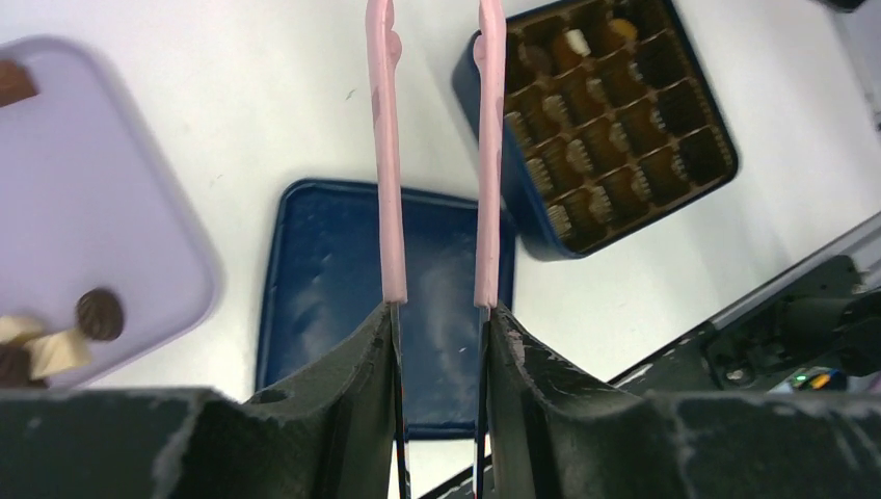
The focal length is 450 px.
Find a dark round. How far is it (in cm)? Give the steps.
Pixel: (99, 307)
Edges: (100, 288), (100, 340)
Span in the image = 340 - 288 = 52 px
Actual span ≈ 3.4 cm
Distance = focal length * actual span / span in the image = 450 * 3.4 / 52 = 29.4 cm
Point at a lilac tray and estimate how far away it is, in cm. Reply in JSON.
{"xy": [99, 229], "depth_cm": 30.5}
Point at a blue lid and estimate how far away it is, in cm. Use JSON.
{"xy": [322, 293], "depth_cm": 33.6}
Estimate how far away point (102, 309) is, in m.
0.291
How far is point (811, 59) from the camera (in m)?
0.468
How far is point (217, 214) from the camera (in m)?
0.326
